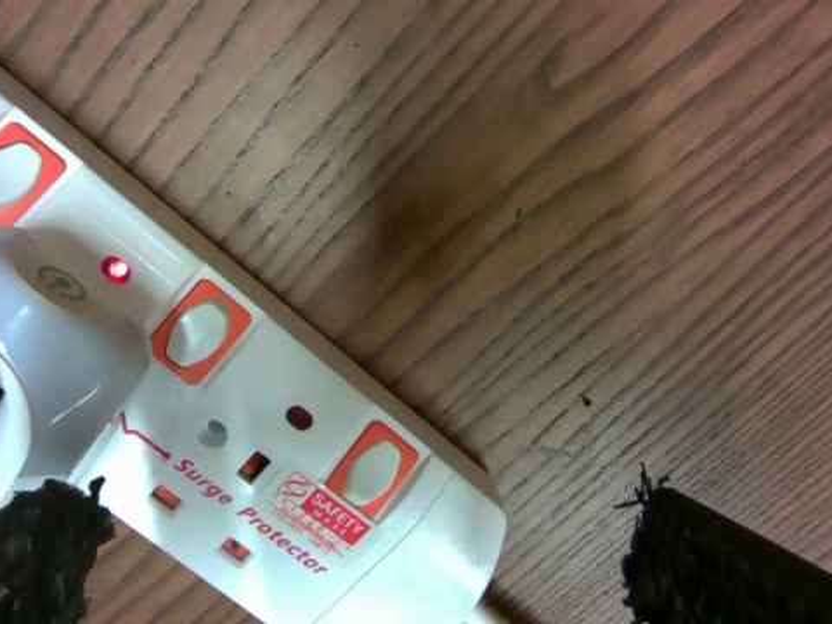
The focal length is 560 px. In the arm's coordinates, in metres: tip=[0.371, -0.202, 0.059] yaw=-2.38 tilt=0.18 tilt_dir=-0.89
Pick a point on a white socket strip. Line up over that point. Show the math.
White socket strip: at (283, 477)
Going straight down, the gripper lands at: (366, 401)
Gap right in the picture ≈ -0.020 m
Gap up in the picture ≈ -0.018 m
Picture right, in the arm's axes = (cos(yaw), sin(yaw)) = (cos(-2.38), sin(-2.38)) = (-0.724, -0.690)
Picture up, in the arm's axes = (-sin(yaw), cos(yaw)) = (0.690, -0.724)
Move = gap right × picture right + gap up × picture up = -0.020 × (-0.724, -0.690) + (-0.018) × (0.690, -0.724) = (0.002, 0.027) m
Target = tip + move = (0.371, -0.202) + (0.002, 0.027) = (0.373, -0.175) m
Length of the move = √(0.002² + 0.027²) = 0.027 m
Lined up before moving (within 0.02 m)? 0.027 ≥ 0.02, so no
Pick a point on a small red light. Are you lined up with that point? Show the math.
Small red light: at (115, 267)
Going straight down, the gripper lands at: (366, 401)
Gap right in the picture ≈ -0.058 m
Gap up in the picture ≈ 0.035 m
Picture right, in the arm's axes = (cos(yaw), sin(yaw)) = (cos(-2.38), sin(-2.38)) = (-0.724, -0.690)
Picture up, in the arm's axes = (-sin(yaw), cos(yaw)) = (0.690, -0.724)
Move = gap right × picture right + gap up × picture up = -0.058 × (-0.724, -0.690) + 0.035 × (0.690, -0.724) = (0.066, 0.015) m
Target = tip + move = (0.371, -0.202) + (0.066, 0.015) = (0.437, -0.187) m
Length of the move = √(0.066² + 0.015²) = 0.068 m
Lined up (within 0.02 m)? 0.068 ≥ 0.02, so no
